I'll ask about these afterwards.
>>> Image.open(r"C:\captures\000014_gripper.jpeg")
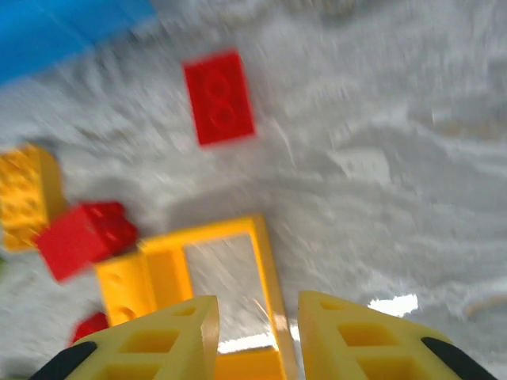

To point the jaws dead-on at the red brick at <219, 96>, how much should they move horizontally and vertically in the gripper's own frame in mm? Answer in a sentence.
Jog 19 millimeters left and 47 millimeters up.
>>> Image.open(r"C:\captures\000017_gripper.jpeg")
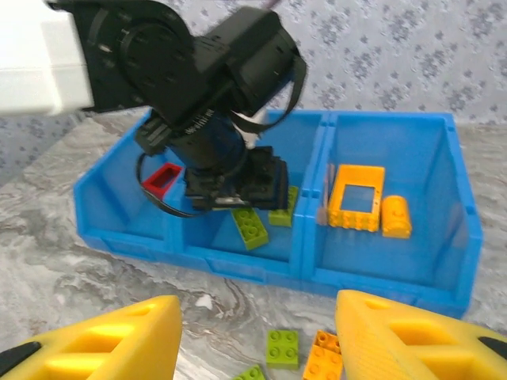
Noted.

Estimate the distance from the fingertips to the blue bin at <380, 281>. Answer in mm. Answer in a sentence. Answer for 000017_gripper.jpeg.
The blue bin at <380, 281> is 248 millimeters away.
